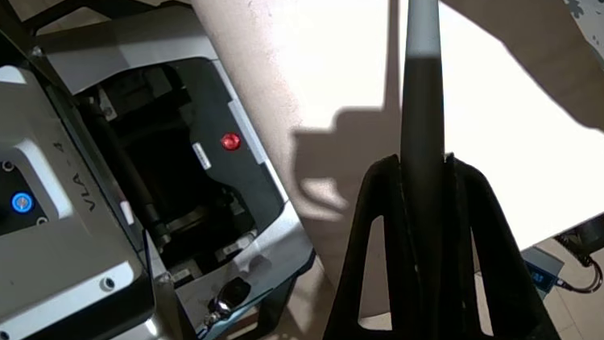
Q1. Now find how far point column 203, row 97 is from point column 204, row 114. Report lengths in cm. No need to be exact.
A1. That's roughly 3 centimeters.

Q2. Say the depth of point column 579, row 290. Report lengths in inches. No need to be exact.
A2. Its depth is about 43 inches.

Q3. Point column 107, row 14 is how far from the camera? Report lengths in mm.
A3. Roughly 900 millimeters from the viewpoint.

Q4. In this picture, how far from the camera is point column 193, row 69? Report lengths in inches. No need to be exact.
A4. The camera is 34 inches from point column 193, row 69.

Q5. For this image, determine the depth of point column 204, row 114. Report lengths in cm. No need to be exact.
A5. Point column 204, row 114 sits about 87 centimeters away.

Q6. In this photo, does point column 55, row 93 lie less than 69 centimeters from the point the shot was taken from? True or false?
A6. True.

